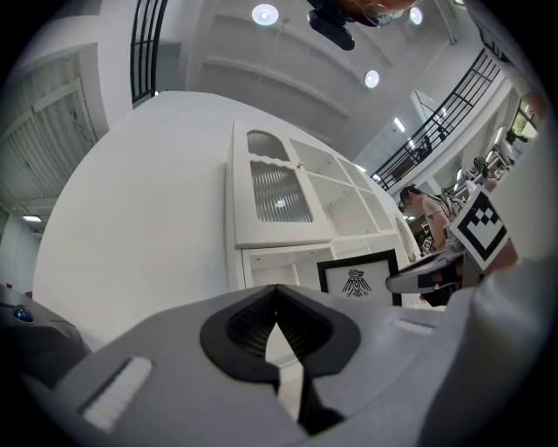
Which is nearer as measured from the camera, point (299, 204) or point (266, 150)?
point (299, 204)

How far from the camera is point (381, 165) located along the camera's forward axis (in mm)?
4950

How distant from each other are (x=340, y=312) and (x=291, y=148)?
2.220 ft

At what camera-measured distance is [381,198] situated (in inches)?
68.68

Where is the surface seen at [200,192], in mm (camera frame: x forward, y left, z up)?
(588, 378, 146)

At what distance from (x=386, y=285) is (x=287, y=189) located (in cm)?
36.6

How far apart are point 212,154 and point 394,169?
6548mm

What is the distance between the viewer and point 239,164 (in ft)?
1.29

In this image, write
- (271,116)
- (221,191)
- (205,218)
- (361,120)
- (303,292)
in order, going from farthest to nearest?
(361,120)
(271,116)
(221,191)
(205,218)
(303,292)

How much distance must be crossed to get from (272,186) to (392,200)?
114.11 inches

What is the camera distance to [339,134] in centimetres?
469.0

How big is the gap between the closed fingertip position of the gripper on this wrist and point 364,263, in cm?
17.2

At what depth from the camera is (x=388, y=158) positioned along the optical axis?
4777 mm

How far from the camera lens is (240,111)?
1342 mm

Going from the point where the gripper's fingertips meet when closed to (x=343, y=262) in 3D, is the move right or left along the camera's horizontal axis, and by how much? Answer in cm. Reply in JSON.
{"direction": "right", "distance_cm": 11.8}

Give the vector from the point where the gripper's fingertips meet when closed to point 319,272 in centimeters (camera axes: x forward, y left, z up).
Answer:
(15.2, -8.1, -5.5)

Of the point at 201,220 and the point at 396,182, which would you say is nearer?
the point at 201,220

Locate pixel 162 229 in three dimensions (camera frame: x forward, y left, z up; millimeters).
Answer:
(434, 466, -29)

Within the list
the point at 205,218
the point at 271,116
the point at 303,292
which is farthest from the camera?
the point at 271,116

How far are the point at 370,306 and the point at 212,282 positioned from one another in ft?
1.64

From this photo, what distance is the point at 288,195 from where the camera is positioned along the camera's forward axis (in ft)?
1.35

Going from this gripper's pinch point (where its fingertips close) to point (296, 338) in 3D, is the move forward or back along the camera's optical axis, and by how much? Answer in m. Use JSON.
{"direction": "back", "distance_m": 0.033}

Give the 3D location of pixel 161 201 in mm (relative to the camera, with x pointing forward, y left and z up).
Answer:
(481, 527, 95)

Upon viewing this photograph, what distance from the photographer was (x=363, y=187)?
3.011 feet

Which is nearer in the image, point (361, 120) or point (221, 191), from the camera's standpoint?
point (221, 191)

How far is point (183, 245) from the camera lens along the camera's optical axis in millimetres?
444

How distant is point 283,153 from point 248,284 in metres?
0.53
